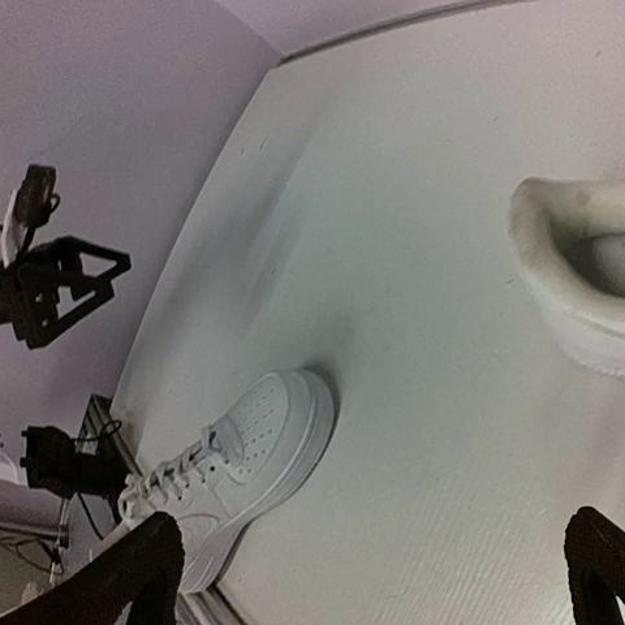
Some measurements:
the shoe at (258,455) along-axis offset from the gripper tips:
0.19 meters
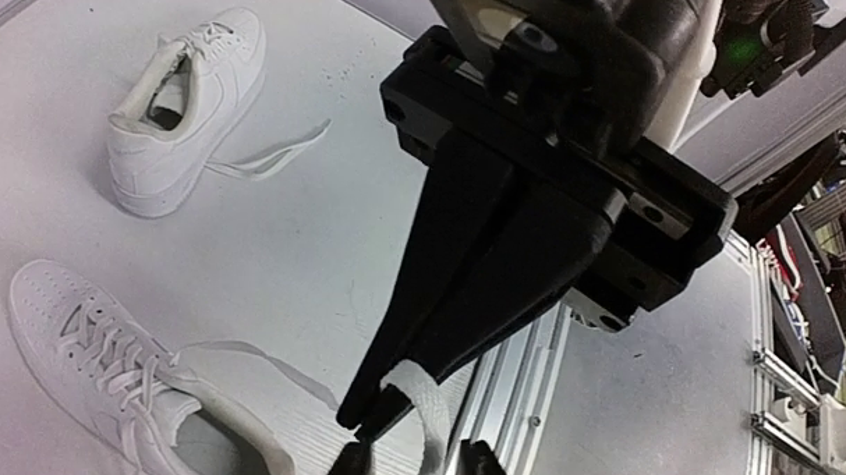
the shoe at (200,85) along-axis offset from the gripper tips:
0.32 meters
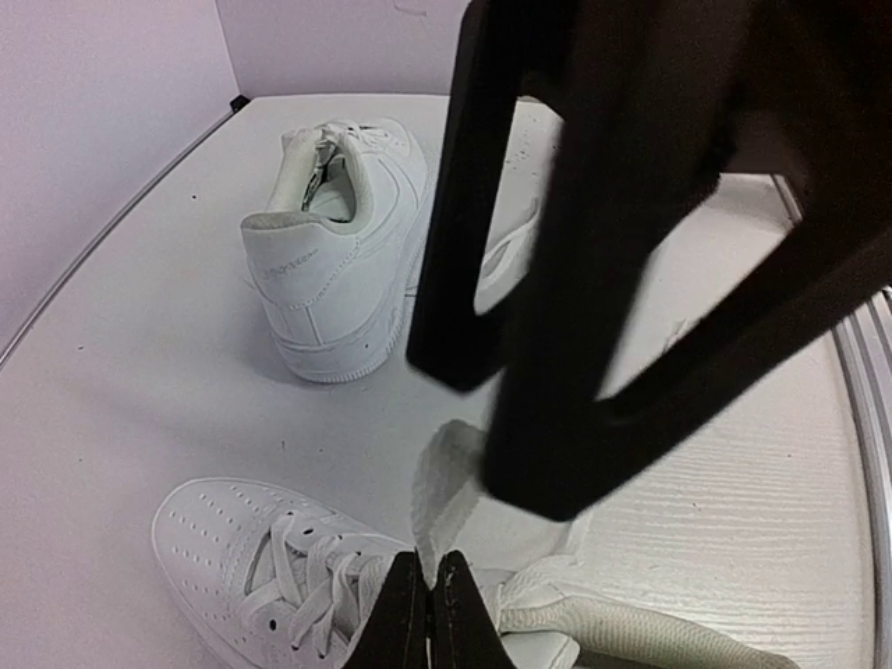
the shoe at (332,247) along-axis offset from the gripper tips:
0.16 meters
